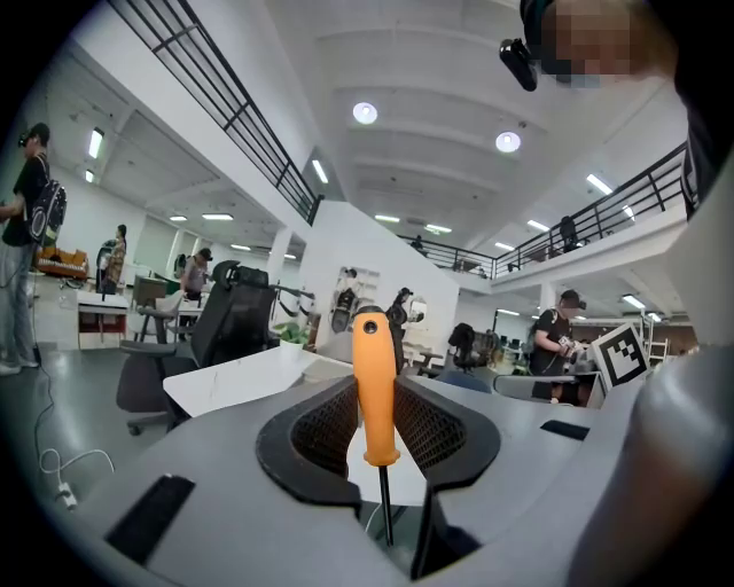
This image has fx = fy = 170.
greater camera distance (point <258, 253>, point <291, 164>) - Point <258, 253>.
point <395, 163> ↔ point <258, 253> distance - 5.9m.
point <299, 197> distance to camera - 3.8m.
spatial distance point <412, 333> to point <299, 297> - 2.4m.
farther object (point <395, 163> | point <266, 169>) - Point <395, 163>.
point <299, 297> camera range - 3.1m.
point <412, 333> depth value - 3.7m.
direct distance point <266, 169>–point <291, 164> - 0.7m.
